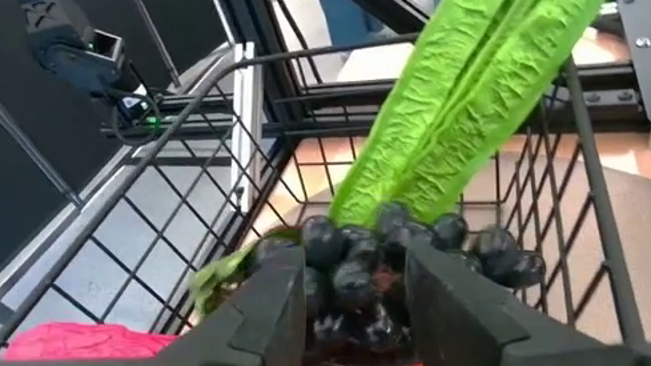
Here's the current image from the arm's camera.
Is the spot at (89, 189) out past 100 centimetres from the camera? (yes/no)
Yes
